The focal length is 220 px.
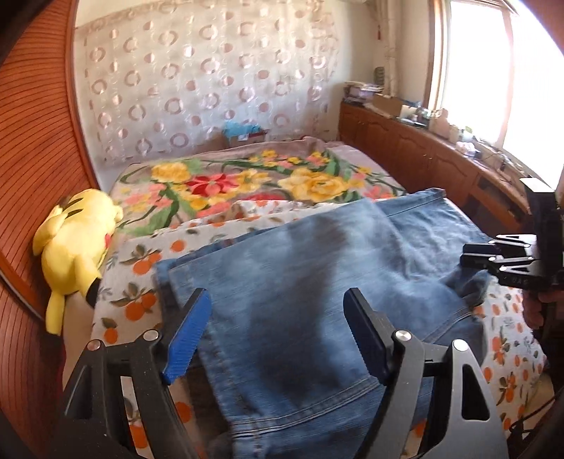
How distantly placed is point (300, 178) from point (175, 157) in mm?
1282

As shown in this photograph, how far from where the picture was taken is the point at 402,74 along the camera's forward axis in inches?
51.84

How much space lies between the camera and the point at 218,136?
167.4 centimetres

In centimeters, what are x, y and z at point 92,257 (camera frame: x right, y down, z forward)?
(-43.9, 4.7, 37.7)

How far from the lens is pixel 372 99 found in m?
1.492

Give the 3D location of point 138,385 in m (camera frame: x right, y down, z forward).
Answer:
(-0.044, 0.047, 0.046)

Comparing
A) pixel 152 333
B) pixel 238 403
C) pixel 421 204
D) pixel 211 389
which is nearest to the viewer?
pixel 152 333

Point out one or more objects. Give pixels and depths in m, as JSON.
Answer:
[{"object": "bed", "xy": [148, 254], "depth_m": 0.247}, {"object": "pants", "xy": [317, 282], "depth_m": 0.171}]

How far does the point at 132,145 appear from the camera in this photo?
1.424 metres

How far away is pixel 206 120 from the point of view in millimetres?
1552

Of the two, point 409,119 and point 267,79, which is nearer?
point 409,119

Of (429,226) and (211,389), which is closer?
(211,389)

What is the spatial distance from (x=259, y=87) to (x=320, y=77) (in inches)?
21.81

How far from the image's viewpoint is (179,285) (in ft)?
0.496

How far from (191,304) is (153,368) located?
1.72 inches

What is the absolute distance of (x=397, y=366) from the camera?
0.056 metres

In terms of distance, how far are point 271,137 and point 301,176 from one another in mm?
1068

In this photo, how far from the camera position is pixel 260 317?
15.2cm
